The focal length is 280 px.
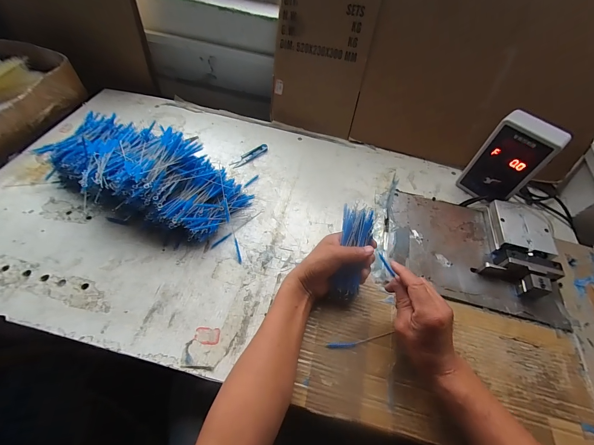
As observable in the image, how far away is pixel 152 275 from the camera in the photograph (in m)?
0.467

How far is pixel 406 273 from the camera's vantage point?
382mm

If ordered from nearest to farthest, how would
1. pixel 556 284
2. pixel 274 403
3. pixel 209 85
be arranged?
pixel 274 403, pixel 556 284, pixel 209 85

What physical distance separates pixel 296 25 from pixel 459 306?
2.257 feet

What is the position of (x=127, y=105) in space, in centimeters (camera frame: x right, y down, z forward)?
(-46.0, -31.8, 75.6)

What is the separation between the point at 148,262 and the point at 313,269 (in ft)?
0.946

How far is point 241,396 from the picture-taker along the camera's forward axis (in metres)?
0.322

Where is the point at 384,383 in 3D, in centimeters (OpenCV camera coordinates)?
(12.7, 23.3, 40.3)

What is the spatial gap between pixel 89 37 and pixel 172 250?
3.597 ft

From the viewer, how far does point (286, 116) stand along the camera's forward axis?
762mm

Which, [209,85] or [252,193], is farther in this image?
[209,85]

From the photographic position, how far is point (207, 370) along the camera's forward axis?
0.394m

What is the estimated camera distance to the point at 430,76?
658mm

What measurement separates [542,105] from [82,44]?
1.481 m

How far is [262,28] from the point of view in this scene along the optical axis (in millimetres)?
688

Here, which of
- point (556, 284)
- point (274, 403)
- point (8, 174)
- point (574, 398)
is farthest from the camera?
point (8, 174)

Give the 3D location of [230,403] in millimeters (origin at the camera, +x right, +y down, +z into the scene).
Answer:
(-75, 206, 317)

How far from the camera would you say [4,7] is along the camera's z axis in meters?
0.852

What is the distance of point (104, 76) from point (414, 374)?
57.81 inches

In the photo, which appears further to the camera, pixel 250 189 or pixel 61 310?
pixel 250 189

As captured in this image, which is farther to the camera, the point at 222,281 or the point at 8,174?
the point at 8,174

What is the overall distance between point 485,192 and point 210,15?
787 millimetres

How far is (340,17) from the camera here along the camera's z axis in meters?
0.618
